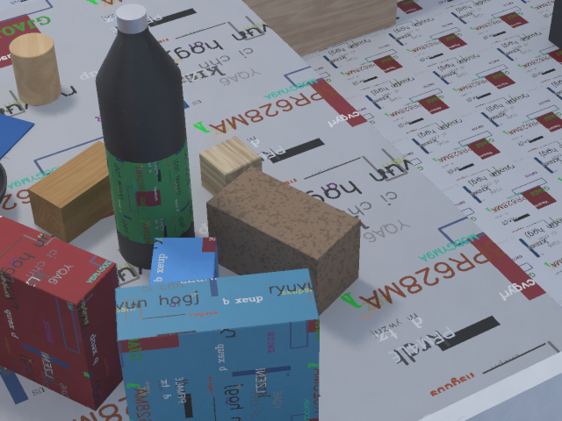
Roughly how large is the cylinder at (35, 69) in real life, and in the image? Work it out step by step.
Physical span ≈ 9.4 cm
Endpoints: (29, 34), (42, 104)
Span in pixels = √((42 - 29)² + (104 - 34)²) = 71 px
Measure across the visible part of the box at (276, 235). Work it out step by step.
Physical span ≈ 18.5 cm
Endpoints: (207, 201), (357, 276)
Span in pixels = √((357 - 207)² + (276 - 201)²) = 168 px
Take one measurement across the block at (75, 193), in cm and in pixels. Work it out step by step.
Physical span ≈ 7.7 cm
Endpoints: (58, 167), (95, 222)
Span in pixels = √((95 - 58)² + (222 - 167)²) = 66 px
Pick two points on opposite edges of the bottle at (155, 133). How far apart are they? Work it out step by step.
Physical span ≈ 8.6 cm
Endpoints: (103, 141), (185, 130)
Span in pixels = √((185 - 103)² + (141 - 130)²) = 83 px
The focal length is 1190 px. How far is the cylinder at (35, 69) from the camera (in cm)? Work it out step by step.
Depth = focal length · physical span / span in pixels = 1190 · 9.4 / 71 = 157.5 cm
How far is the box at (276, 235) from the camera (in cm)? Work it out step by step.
Depth = focal length · physical span / span in pixels = 1190 · 18.5 / 168 = 131.0 cm
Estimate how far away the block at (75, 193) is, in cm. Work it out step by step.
Depth = focal length · physical span / span in pixels = 1190 · 7.7 / 66 = 138.8 cm
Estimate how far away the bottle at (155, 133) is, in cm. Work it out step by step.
Depth = focal length · physical span / span in pixels = 1190 · 8.6 / 83 = 123.3 cm
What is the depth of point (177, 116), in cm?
123.1
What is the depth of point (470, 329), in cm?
127.0
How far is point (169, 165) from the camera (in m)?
1.256
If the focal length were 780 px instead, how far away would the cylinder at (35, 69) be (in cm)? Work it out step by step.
Depth = focal length · physical span / span in pixels = 780 · 9.4 / 71 = 103.3 cm
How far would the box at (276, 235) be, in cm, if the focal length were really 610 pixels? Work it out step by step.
Depth = focal length · physical span / span in pixels = 610 · 18.5 / 168 = 67.2 cm
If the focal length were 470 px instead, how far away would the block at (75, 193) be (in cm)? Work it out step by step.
Depth = focal length · physical span / span in pixels = 470 · 7.7 / 66 = 54.8 cm
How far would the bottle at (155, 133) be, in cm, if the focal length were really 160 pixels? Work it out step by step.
Depth = focal length · physical span / span in pixels = 160 · 8.6 / 83 = 16.6 cm
